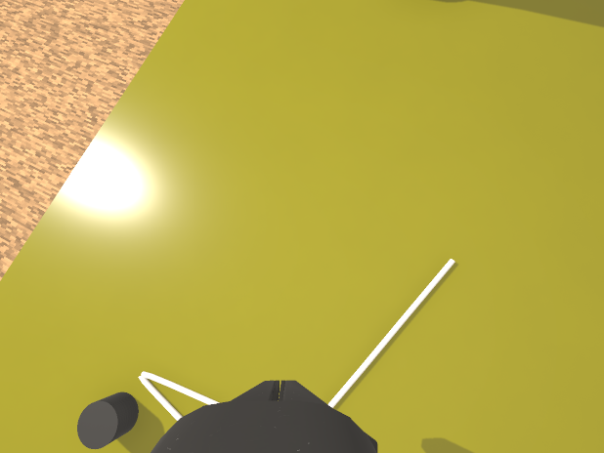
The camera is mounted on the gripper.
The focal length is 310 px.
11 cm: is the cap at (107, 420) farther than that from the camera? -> yes
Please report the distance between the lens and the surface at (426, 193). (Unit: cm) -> 26.3
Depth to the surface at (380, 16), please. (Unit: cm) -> 31.3
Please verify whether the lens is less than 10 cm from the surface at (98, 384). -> no
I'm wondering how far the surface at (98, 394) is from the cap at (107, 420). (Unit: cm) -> 3.9
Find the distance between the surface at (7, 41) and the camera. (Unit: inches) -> 58.7
